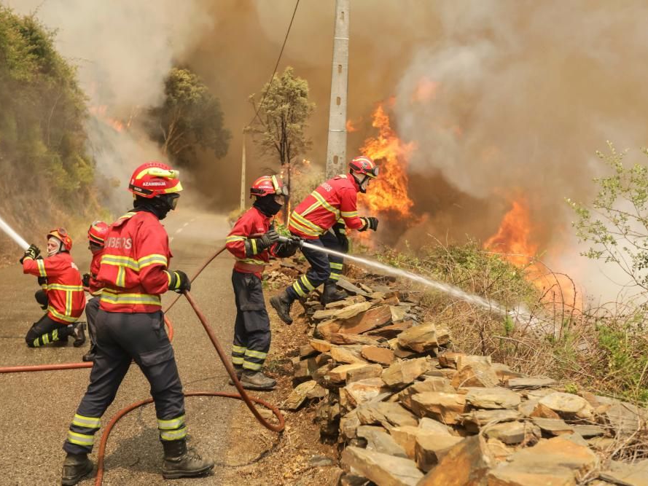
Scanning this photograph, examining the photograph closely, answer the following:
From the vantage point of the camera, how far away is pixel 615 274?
78.7 ft

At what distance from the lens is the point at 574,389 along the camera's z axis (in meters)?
3.77

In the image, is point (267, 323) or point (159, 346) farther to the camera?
point (267, 323)

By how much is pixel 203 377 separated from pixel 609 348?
385 cm

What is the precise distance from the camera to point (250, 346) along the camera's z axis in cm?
554

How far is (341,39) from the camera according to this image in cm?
1085

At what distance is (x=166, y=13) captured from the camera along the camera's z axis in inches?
1454

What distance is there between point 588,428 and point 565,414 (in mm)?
145

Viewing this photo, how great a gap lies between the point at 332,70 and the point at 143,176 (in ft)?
25.6

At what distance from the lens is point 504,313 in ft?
19.7

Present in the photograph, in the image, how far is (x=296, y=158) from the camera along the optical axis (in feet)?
89.1

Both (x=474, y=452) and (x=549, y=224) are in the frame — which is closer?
(x=474, y=452)

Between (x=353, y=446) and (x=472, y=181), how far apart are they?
72.9 feet

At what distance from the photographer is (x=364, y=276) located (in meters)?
9.07

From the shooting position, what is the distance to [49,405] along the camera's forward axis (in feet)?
16.2

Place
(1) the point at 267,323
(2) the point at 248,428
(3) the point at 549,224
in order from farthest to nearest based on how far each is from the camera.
(3) the point at 549,224 > (1) the point at 267,323 > (2) the point at 248,428

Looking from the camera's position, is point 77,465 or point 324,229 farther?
point 324,229

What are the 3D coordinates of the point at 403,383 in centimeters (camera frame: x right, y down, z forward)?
(57, 100, 396)

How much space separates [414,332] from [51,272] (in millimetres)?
4185

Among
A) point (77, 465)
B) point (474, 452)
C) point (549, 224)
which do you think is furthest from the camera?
point (549, 224)

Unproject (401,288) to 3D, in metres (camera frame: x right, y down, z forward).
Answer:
(1.13, 0.67, 8.04)

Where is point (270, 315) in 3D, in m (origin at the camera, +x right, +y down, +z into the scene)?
(-0.82, 1.10, 8.45)

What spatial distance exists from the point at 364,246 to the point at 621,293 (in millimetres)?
6576
